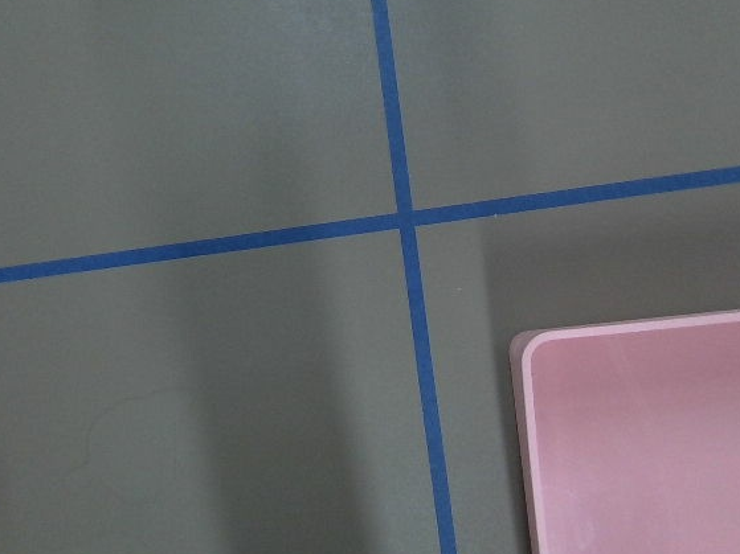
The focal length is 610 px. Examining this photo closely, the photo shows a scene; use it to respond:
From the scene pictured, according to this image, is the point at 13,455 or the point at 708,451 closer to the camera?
the point at 708,451

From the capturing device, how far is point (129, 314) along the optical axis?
40.7 cm

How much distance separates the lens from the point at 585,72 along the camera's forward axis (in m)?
0.39

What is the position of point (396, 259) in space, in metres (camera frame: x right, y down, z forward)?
(0.017, -0.011, 0.397)

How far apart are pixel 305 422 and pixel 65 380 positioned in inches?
6.46

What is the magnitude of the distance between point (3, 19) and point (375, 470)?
39.4cm

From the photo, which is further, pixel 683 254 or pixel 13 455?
pixel 13 455

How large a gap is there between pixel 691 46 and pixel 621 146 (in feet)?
0.25

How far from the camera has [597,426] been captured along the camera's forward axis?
1.269 ft

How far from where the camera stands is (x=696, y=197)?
0.39 meters

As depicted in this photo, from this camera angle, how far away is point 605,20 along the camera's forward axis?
389mm

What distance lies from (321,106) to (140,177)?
12.9 centimetres

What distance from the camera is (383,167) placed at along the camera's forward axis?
1.305 feet

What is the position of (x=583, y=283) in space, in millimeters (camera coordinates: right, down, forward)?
(135, 4, 390)

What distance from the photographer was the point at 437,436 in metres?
0.40

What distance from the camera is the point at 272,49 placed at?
0.40 metres

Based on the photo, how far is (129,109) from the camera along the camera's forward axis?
40.8 centimetres

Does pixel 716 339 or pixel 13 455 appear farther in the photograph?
pixel 13 455

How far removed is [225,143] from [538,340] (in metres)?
0.24

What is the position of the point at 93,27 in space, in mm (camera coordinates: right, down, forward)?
(-186, -168, 410)

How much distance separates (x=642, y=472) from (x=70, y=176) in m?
0.42
